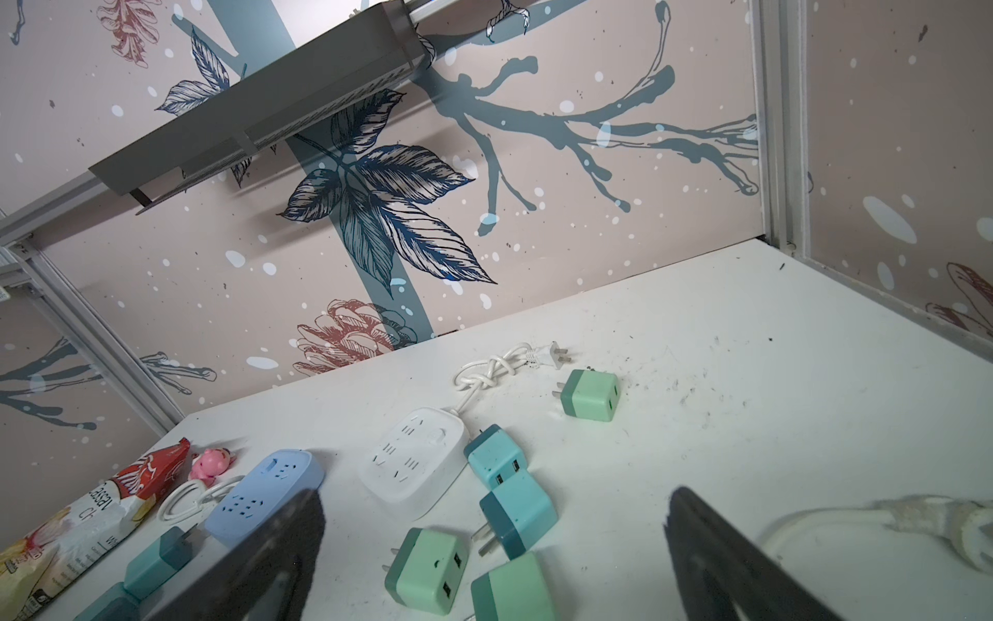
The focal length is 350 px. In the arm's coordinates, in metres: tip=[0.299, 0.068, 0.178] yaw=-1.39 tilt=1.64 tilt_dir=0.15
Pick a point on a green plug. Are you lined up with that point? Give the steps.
Green plug: at (591, 395)
Where the gripper would land if lowered vertically: below the picture
Offset right in the picture ≈ 0.049 m
Offset up in the picture ≈ 0.198 m
Picture right, in the arm's axes = (cos(yaw), sin(yaw)) = (cos(-1.39), sin(-1.39)) = (0.180, -0.984)
Picture up, in the arm's axes = (-sin(yaw), cos(yaw)) = (0.984, 0.180)
Move = offset right × picture right + offset up × picture up = 0.049 × (0.180, -0.984) + 0.198 × (0.984, 0.180) = (0.204, -0.013) m
Target = tip + move = (0.299, 0.068) + (0.204, -0.013) = (0.503, 0.055) m
Length of the move = √(0.204² + (-0.013)²) = 0.204 m
Lined up (within 0.02 m)? 0.204 ≥ 0.02, so no
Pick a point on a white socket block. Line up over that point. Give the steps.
White socket block: at (415, 462)
Where the gripper would land if lowered vertically: below the picture
Offset right in the picture ≈ -0.123 m
Offset up in the picture ≈ 0.182 m
Picture right, in the arm's axes = (cos(yaw), sin(yaw)) = (cos(-1.39), sin(-1.39)) = (0.180, -0.984)
Picture up, in the arm's axes = (-sin(yaw), cos(yaw)) = (0.984, 0.180)
Move = offset right × picture right + offset up × picture up = -0.123 × (0.180, -0.984) + 0.182 × (0.984, 0.180) = (0.157, 0.154) m
Target = tip + move = (0.299, 0.068) + (0.157, 0.154) = (0.456, 0.222) m
Length of the move = √(0.157² + 0.154²) = 0.220 m
Lined up to begin with (within 0.02 m)? 0.220 ≥ 0.02, so no
